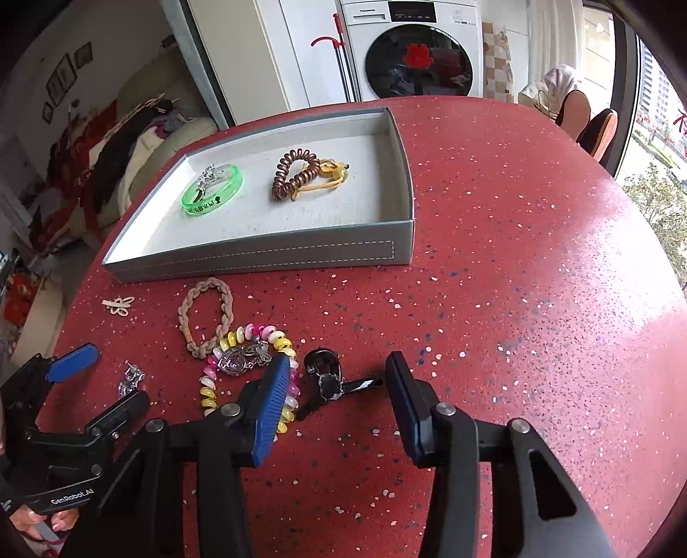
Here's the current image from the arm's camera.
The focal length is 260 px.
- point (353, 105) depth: 36.6cm
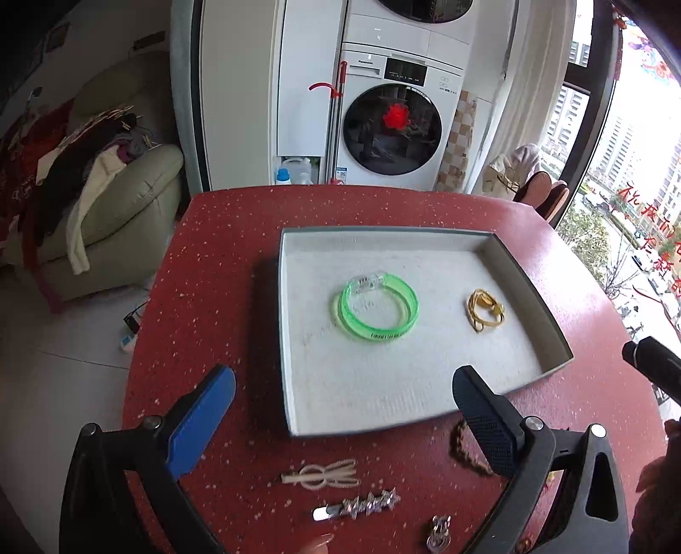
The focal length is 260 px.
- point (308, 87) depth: 90.7cm
